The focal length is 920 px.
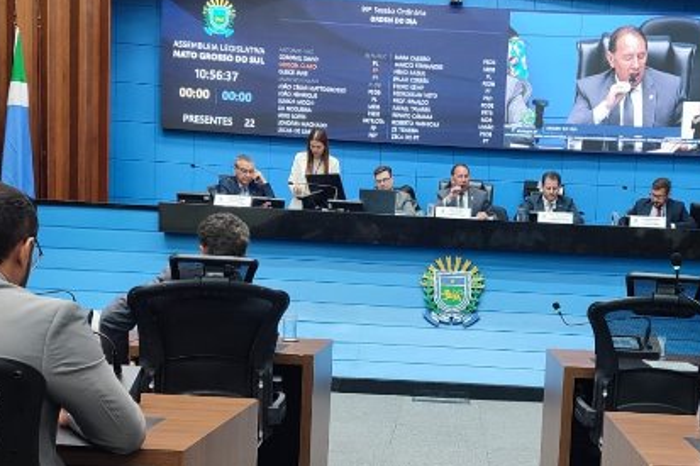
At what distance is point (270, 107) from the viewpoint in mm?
7832

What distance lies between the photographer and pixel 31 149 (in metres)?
7.06

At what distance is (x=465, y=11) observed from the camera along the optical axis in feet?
25.2

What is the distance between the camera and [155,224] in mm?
5724

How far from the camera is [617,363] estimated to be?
10.1ft

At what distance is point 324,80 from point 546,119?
187 centimetres

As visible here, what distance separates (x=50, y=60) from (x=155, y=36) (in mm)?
1111

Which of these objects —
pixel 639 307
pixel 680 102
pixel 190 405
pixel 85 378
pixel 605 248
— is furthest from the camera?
pixel 680 102

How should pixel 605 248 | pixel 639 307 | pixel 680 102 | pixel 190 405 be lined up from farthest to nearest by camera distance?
pixel 680 102 > pixel 605 248 > pixel 639 307 > pixel 190 405

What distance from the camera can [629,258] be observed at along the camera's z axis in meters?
5.43

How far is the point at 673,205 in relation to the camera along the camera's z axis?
6.37 metres

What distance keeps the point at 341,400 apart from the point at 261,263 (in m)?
0.98

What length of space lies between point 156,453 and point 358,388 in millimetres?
3852

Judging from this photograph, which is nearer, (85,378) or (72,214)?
(85,378)

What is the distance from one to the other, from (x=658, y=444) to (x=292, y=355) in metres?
1.80

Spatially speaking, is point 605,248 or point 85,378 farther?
point 605,248

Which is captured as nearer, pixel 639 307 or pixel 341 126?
pixel 639 307

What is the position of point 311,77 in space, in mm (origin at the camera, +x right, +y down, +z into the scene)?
(-308, -1279, 7783)

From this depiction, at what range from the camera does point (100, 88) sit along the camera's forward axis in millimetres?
7501

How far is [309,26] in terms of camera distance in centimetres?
776

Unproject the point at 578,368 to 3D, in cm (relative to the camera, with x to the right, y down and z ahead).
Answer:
(86, 51, 335)

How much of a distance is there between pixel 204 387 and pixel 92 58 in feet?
16.0

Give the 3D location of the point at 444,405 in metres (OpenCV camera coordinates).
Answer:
(0.55, 1.01, 5.31)
